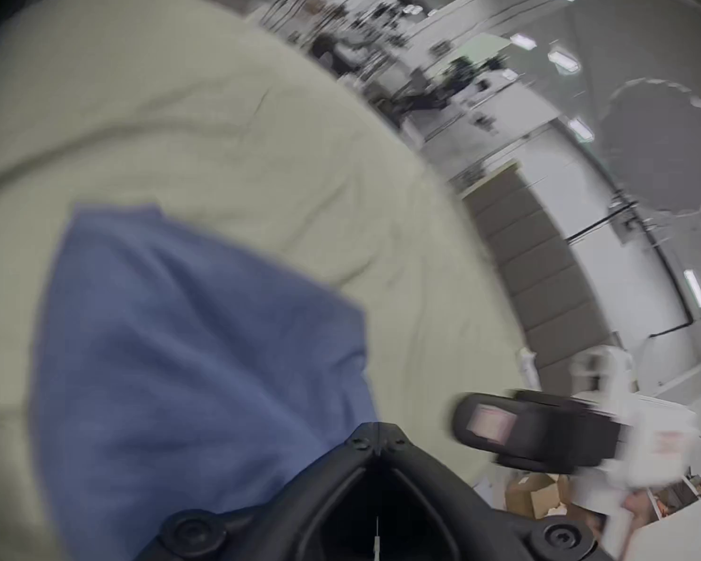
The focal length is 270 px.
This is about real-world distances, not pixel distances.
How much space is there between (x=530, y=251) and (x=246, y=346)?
119.0 centimetres

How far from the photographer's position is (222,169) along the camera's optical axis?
0.734 feet

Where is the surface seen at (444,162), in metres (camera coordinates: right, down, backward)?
(1.093, -1.465, -2.941)

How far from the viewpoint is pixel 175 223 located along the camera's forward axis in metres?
0.166

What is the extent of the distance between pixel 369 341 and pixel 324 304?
6.4 centimetres

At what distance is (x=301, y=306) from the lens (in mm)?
207

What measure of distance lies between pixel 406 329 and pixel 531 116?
10.573 feet

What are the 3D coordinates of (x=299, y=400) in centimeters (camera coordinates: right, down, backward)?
(-3.6, 7.9, -16.5)

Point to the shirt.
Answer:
(184, 365)

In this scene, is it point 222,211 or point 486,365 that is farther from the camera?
point 486,365

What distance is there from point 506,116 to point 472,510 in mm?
3536

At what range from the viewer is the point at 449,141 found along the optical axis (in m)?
2.984

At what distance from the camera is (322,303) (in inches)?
8.76

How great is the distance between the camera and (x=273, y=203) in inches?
9.95

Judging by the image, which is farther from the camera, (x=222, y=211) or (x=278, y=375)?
(x=222, y=211)

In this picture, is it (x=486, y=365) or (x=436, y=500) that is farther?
(x=486, y=365)

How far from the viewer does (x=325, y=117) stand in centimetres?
48.7

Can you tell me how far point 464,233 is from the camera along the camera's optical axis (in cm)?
89.7
